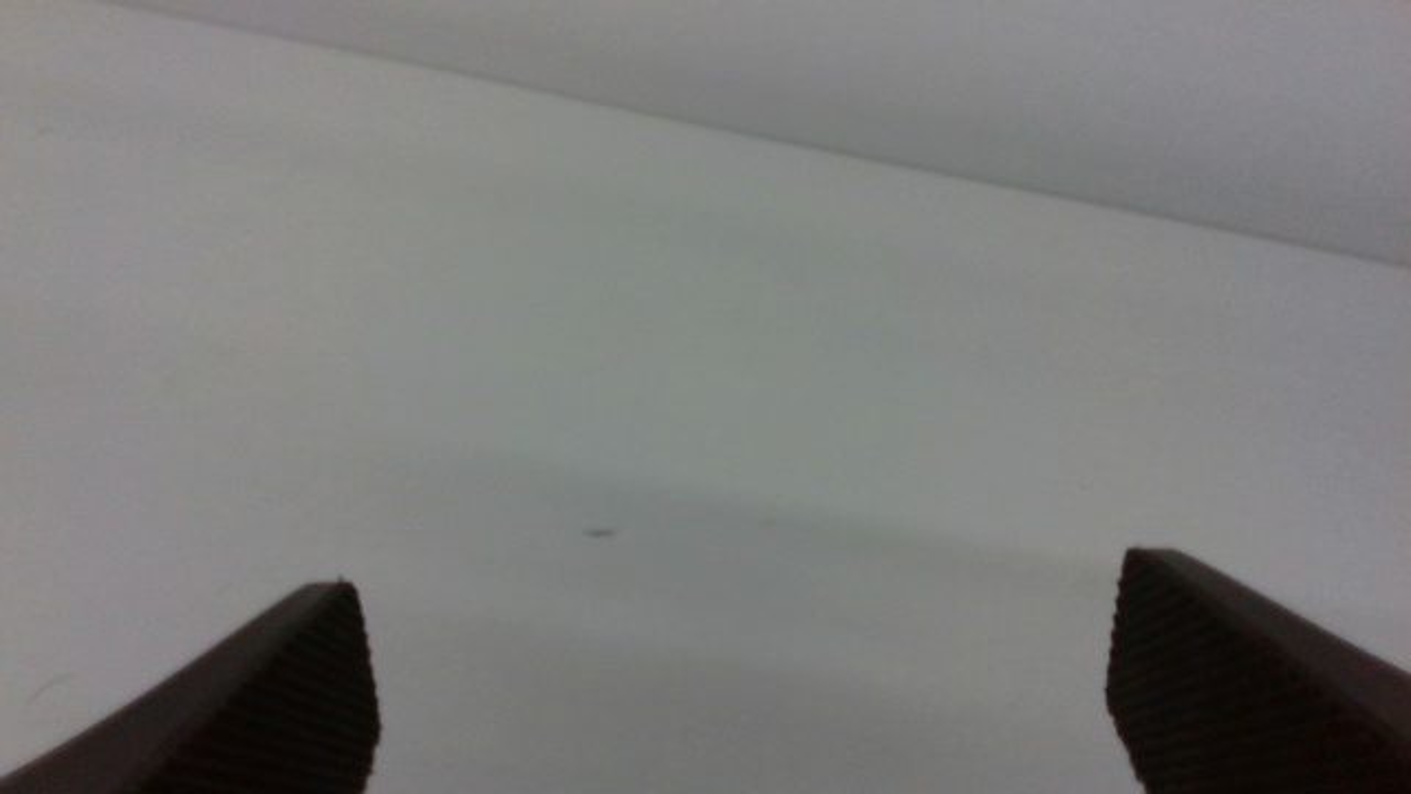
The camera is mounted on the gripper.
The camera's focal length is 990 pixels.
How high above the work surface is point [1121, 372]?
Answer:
Approximately 0.0 centimeters.
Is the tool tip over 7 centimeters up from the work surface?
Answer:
Yes.
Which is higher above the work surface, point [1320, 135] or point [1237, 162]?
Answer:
Point [1320, 135].
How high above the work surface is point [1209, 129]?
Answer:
Approximately 3.9 centimeters.
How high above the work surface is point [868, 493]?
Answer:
Approximately 0.0 centimeters.
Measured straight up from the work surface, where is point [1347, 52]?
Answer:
Approximately 9.6 centimeters.
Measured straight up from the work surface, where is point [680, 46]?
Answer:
Approximately 2.3 centimeters.
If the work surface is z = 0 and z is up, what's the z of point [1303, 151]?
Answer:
Approximately 3.8 centimeters.
